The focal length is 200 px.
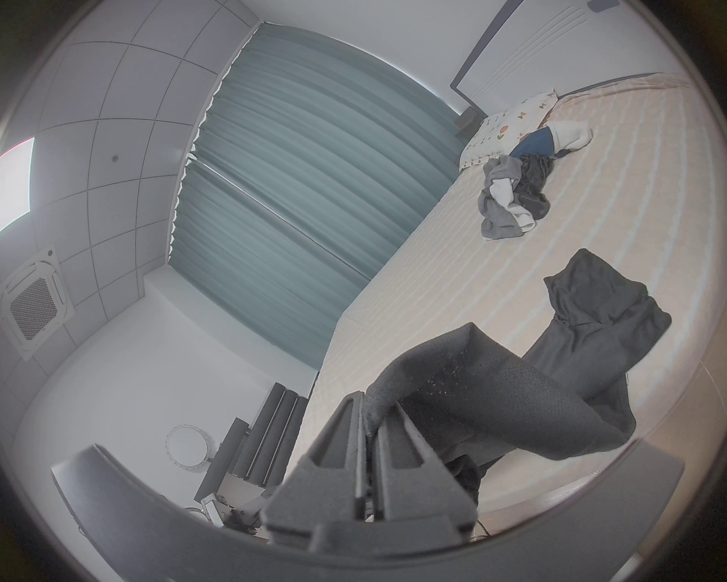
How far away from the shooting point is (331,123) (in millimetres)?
1339

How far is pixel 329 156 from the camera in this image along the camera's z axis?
1.478 m

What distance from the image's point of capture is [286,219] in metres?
1.773

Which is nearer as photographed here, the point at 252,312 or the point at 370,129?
the point at 370,129

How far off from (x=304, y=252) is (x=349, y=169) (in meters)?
0.900

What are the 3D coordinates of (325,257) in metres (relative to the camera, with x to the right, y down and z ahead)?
(-0.369, -0.332, 1.924)

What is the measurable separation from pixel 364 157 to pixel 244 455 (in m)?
3.021

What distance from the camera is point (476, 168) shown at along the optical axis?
92.9 centimetres

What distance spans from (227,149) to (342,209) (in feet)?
4.598

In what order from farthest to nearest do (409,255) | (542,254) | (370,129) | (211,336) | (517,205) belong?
(211,336) > (370,129) > (409,255) > (517,205) > (542,254)

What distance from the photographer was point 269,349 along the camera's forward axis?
8.258 ft

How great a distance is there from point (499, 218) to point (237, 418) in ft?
8.609

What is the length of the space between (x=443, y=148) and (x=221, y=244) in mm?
2501

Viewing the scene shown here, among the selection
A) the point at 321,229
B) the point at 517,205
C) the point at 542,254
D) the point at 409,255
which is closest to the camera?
the point at 542,254

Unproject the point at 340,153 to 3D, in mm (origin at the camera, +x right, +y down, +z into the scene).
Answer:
(-186, -1172, 1458)

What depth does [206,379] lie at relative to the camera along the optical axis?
6.321 feet

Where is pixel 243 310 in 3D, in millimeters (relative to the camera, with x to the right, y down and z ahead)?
(-1594, 252, 2379)

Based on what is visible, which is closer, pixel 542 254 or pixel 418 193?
pixel 542 254

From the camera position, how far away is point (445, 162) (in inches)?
55.32

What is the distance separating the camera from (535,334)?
10.12 inches

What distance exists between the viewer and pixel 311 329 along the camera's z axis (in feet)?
7.853

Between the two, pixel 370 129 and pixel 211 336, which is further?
pixel 211 336

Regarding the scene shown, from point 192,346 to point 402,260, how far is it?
281.6 centimetres
